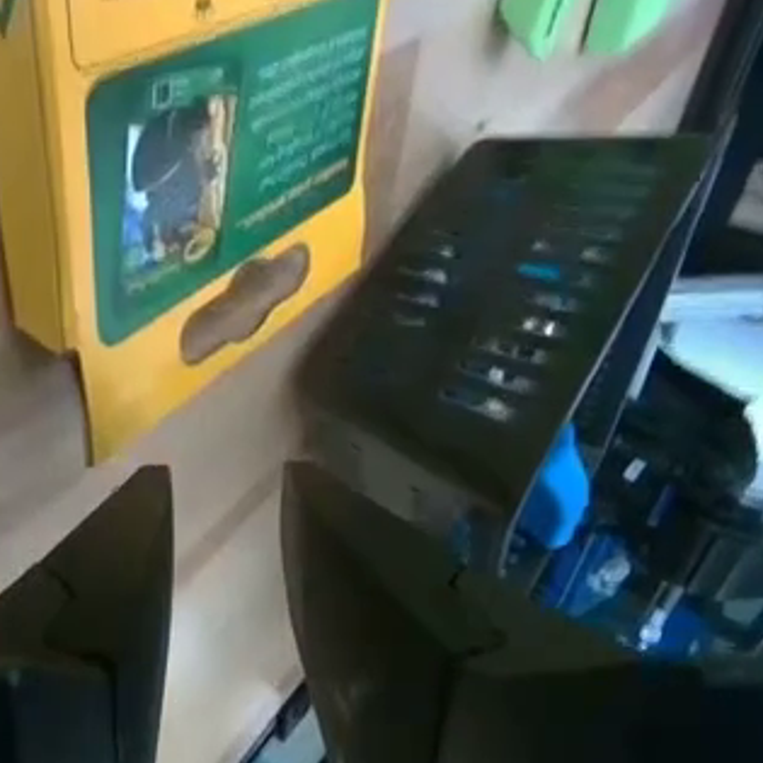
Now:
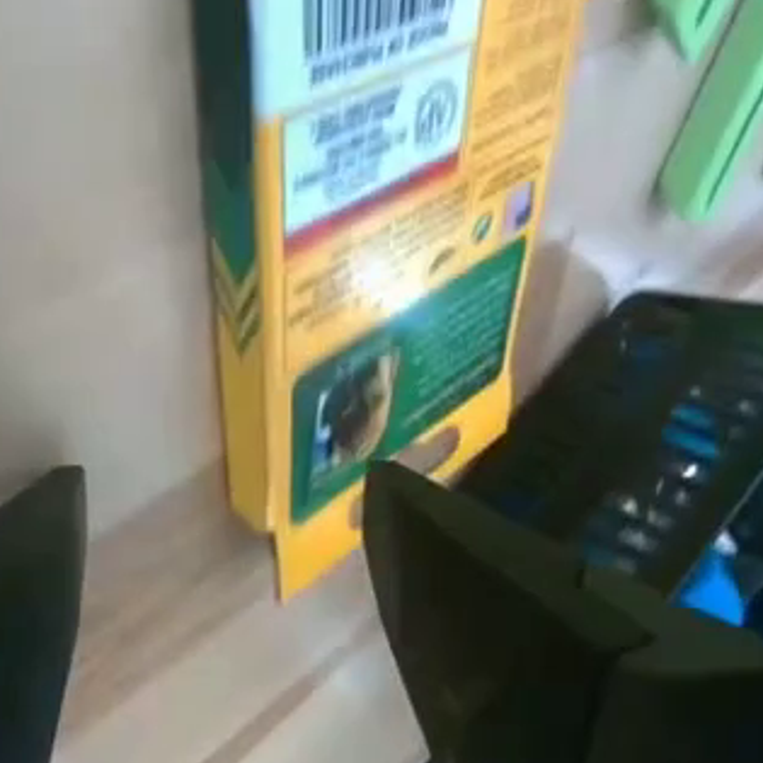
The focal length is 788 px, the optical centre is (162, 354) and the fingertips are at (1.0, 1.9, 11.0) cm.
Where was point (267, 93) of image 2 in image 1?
out of view
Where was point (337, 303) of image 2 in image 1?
out of view
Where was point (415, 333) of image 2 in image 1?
[253, 76]
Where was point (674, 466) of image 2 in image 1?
[532, 323]
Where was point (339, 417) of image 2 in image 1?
[159, 180]
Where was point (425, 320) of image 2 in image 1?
[265, 62]
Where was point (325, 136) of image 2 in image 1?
out of view
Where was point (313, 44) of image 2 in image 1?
out of view
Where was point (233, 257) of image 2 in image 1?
out of view
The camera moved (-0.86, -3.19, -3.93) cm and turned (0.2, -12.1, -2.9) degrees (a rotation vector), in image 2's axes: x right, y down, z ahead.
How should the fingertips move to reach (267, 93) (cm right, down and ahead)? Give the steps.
In image 1: out of view, so can't triangulate
Depth ≈ 9.3 cm
Right of the camera = (x - centre x) · depth / focal length = (267 - 162) · 9.3 / 788 = 1.2 cm
Down from the camera = (y - centre y) · depth / focal length = (93 - 354) · 9.3 / 788 = -3.1 cm
From the fingertips = (right, down, depth) - fingertips = (1.2, -3.1, 9.3) - (1.0, 1.9, 11.0) = (0.2, -5.0, -1.7) cm
Between the fingers? no
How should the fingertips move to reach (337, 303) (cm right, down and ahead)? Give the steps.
In image 1: out of view, so can't triangulate
Depth ≈ 12.0 cm
Right of the camera = (x - centre x) · depth / focal length = (337 - 162) · 12.0 / 788 = 2.7 cm
Down from the camera = (y - centre y) · depth / focal length = (303 - 354) · 12.0 / 788 = -0.8 cm
From the fingertips = (right, down, depth) - fingertips = (2.7, -0.8, 12.0) - (1.0, 1.9, 11.0) = (1.7, -2.7, 1.0) cm
Between the fingers? no
